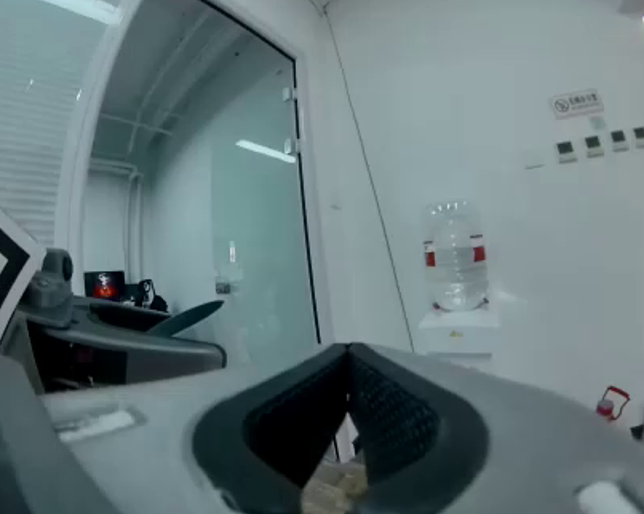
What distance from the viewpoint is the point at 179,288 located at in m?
2.363

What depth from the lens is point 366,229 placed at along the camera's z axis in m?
1.297

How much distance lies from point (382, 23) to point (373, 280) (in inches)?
65.81

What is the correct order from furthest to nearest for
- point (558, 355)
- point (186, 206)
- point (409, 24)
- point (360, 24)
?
point (186, 206) → point (360, 24) → point (409, 24) → point (558, 355)

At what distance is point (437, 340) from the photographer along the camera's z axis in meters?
0.847

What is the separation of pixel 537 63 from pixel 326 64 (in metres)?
1.338

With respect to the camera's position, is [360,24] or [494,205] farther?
[360,24]

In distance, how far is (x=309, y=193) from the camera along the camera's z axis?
1199 mm

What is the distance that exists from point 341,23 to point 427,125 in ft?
3.859

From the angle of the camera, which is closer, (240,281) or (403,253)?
(403,253)

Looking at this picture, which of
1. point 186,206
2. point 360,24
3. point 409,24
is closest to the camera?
point 409,24

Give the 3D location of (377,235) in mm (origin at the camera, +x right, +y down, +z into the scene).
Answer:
(299, -113, 1260)

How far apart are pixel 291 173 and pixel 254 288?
724 millimetres

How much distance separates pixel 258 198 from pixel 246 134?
0.505m

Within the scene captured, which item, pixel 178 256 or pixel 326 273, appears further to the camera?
pixel 178 256

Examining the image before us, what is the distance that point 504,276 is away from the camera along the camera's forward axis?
90.5 centimetres

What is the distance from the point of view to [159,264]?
2858 millimetres

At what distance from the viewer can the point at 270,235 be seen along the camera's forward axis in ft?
4.451

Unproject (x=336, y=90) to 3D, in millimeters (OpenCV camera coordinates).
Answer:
(75, -1097, 1353)

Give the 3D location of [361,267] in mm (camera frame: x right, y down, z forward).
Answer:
(222, 61, 1333)

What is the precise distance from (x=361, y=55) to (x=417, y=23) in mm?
415

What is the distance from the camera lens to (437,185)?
1049 mm

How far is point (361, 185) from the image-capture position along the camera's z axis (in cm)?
129.6
